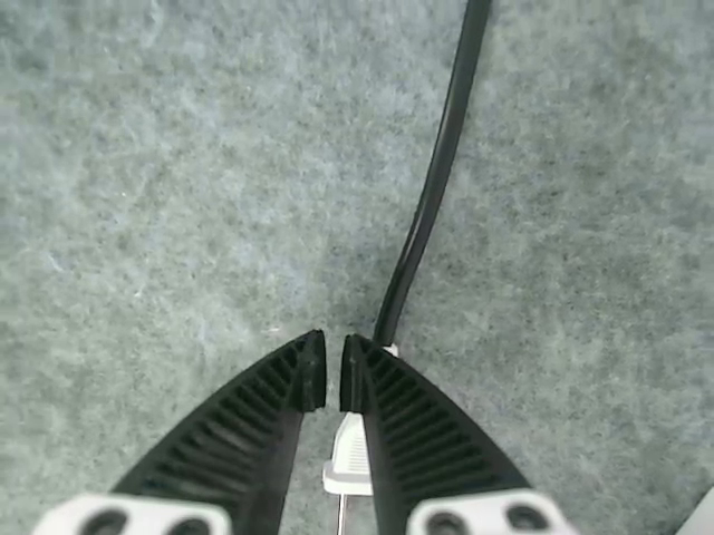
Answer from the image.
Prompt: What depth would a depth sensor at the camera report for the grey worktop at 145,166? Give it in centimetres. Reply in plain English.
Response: About 13.0 centimetres from the camera.

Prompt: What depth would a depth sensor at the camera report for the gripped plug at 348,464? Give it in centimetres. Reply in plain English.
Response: About 13.6 centimetres from the camera.

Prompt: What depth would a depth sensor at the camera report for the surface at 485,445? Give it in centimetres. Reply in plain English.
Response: About 8.9 centimetres from the camera.

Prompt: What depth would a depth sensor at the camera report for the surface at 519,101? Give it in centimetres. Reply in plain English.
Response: About 13.2 centimetres from the camera.

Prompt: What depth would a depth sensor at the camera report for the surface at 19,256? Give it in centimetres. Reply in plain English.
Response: About 13.1 centimetres from the camera.

